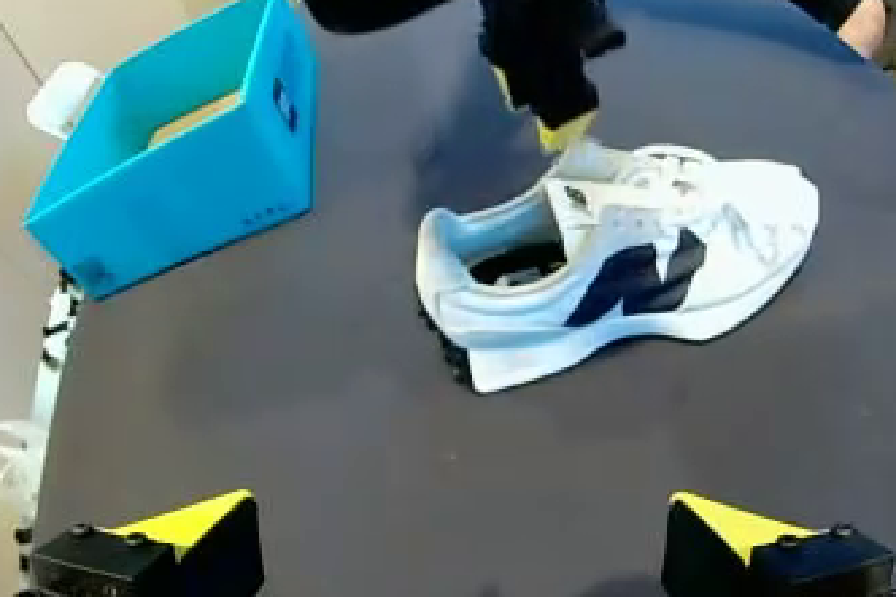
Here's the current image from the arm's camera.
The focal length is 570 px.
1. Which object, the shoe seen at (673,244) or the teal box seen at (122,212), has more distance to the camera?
The teal box is the more distant one.
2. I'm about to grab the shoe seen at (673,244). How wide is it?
The shoe seen at (673,244): about 12.5 cm.
